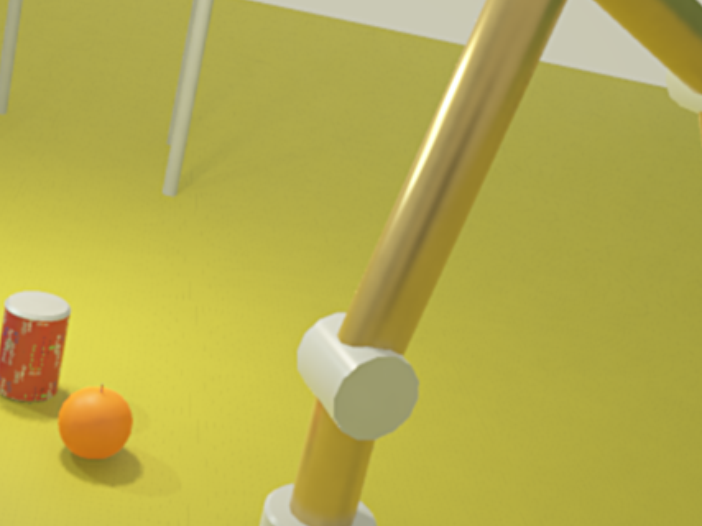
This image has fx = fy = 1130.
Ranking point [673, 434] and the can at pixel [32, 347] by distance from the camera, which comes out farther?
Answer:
point [673, 434]
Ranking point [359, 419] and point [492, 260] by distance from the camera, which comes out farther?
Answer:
point [492, 260]
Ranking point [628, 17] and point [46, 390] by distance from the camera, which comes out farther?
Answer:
point [46, 390]
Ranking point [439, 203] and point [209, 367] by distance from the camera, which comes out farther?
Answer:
point [209, 367]
